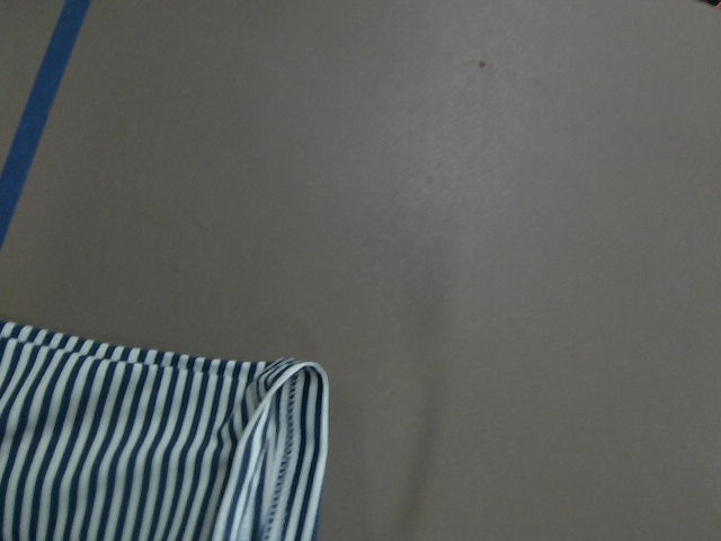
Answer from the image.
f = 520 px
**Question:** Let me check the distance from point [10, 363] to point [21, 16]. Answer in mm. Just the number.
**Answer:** 148

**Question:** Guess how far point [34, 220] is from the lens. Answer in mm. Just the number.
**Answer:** 213

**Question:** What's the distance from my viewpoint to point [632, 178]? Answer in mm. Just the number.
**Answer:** 267

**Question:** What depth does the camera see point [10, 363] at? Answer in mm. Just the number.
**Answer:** 201

